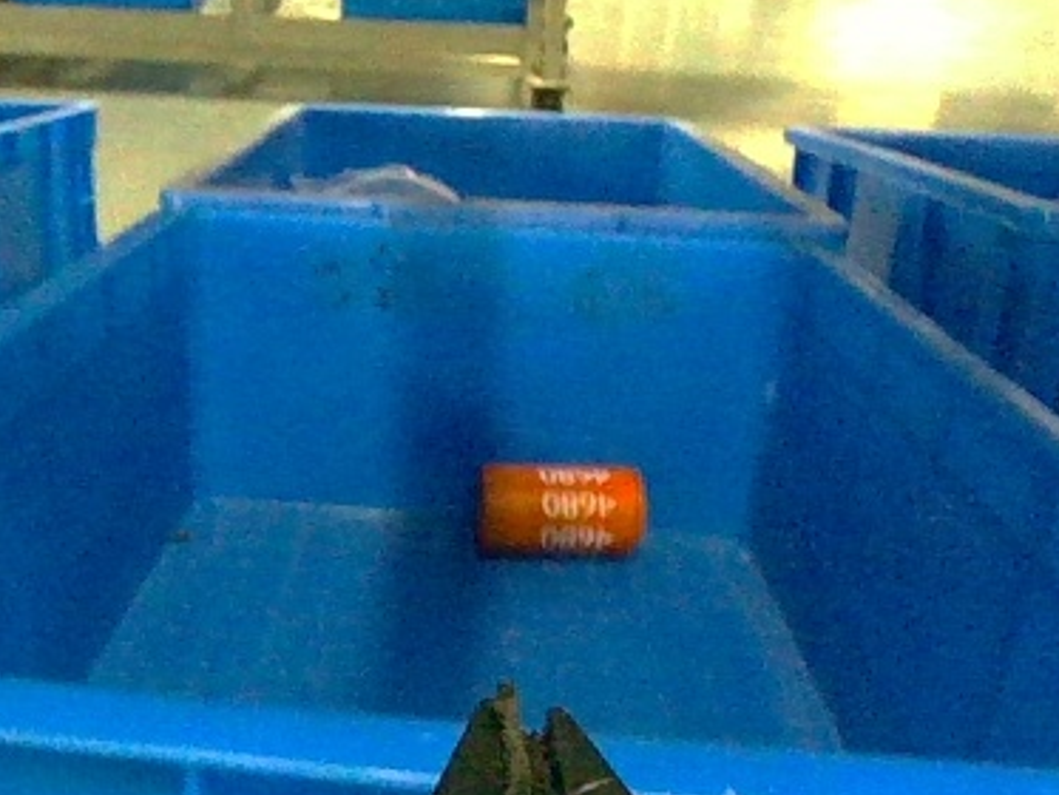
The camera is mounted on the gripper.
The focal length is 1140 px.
The orange cap seen at (540, 509) width?
(1) 0.03m (2) 0.02m (3) 0.04m (4) 0.06m
=> (3)
What's the physical length of the orange cap seen at (540, 509)?
(1) 0.08m (2) 0.16m
=> (1)
Which one's nearer, the orange cap seen at (540, 509) or the deep blue container seen at (15, 725)?
(1) the orange cap (2) the deep blue container
=> (2)
Give the 3D distance separating the orange cap seen at (540, 509) and the deep blue container seen at (15, 725).
(1) 0.65m (2) 0.39m
=> (2)
